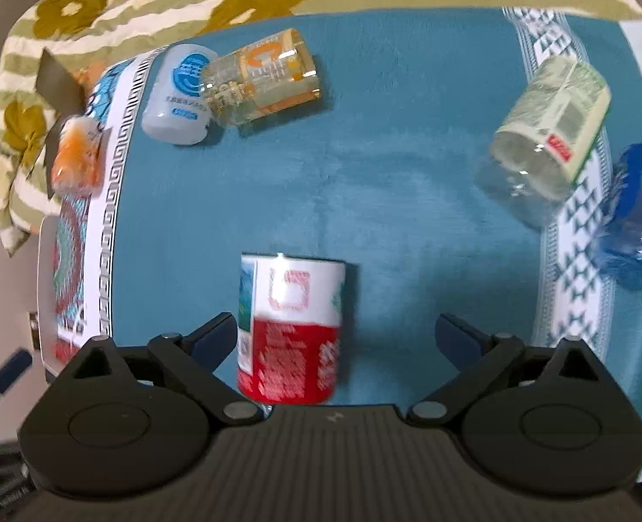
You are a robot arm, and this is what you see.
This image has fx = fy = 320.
Question: depth from camera for the surface at (178, 39)
No need to be exact. Tell me briefly.
Answer: 520 mm from the camera.

Question: The surface at (413, 191) from the teal cloth at pixel (372, 190), distance? No need to be exact. Tell me briefly.
Answer: Somewhere around 29 mm.

Question: What distance is there between the surface at (86, 167) and the surface at (149, 185)? No need to be exact. Answer in a sentence.
Answer: I get 96 mm.

Question: I'd like to know which is nearer the camera: the surface at (585, 138) or the teal cloth at pixel (372, 190). Answer in a sentence.
Answer: It looks like the surface at (585, 138) is nearer.

Question: Which has the lower depth value, the surface at (432, 183) or the surface at (86, 167)? Answer in a sentence.
Answer: The surface at (432, 183) is closest.

Question: Can you estimate how far the surface at (366, 110) is from the surface at (585, 138)? No need to be exact. Tell me briefly.
Answer: About 158 mm apart.

Question: How far does the camera sit from the surface at (366, 110)? No need to be exact. Tell me briefly.
Answer: 223 mm, roughly.

